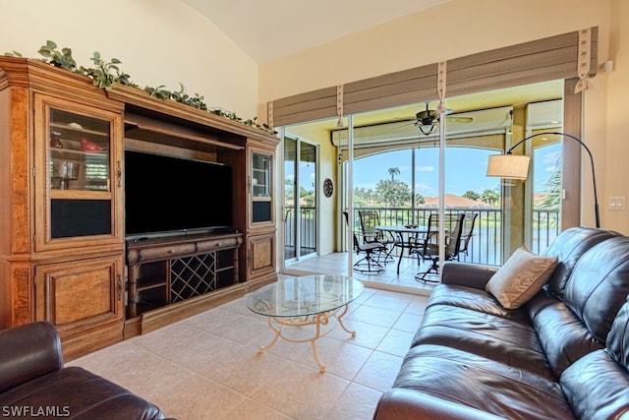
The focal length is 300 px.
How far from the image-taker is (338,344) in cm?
248

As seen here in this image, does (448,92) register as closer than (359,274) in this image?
Yes

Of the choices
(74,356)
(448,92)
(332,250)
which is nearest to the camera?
(74,356)

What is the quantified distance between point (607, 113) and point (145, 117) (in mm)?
4523

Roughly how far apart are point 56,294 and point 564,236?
3704mm

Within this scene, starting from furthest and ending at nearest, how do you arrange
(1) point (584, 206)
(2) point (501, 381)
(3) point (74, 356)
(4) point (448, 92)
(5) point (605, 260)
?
(4) point (448, 92)
(1) point (584, 206)
(3) point (74, 356)
(5) point (605, 260)
(2) point (501, 381)

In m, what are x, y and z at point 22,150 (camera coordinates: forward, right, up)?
(2.00, -1.97, 0.40)

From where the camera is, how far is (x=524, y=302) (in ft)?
6.50

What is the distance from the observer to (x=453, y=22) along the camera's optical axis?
134 inches

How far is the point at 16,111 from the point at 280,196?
3311mm

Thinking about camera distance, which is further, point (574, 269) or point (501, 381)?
point (574, 269)

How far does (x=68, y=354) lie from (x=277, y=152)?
3543 millimetres

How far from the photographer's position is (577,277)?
1.63 meters

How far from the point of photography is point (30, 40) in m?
2.53

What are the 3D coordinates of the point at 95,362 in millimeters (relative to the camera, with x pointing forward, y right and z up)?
(2195, -1617, -1126)

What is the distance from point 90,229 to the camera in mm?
2346

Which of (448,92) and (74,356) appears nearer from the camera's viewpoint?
(74,356)

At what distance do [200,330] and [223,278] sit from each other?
1.15 m

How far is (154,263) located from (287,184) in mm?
2721

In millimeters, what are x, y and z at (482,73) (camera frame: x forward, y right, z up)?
(3246, 1832, 1494)

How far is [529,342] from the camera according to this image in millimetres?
1580

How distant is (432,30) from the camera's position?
352cm

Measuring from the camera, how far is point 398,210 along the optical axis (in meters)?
6.26
